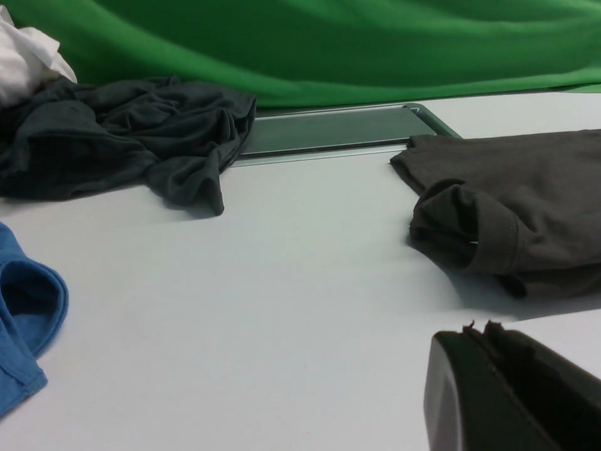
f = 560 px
How much more depth does the surface at (150, 75) have than the surface at (248, 274)? Round it.
Approx. 0.19 m
From where this photo was taken, how far away is the surface at (206, 48)? Round it.
Approx. 0.60 m
Camera distance of the surface at (422, 80)? Round it.
Approx. 0.68 m
Any idea how far the surface at (86, 135) is from the surface at (422, 80)? Round it.
Approx. 0.40 m
Is the surface at (308, 130) less than 0.3 m away from where the picture was taken?
No
Compare the depth of the surface at (86, 135) and the surface at (580, 141); which is closer to the camera?
The surface at (86, 135)
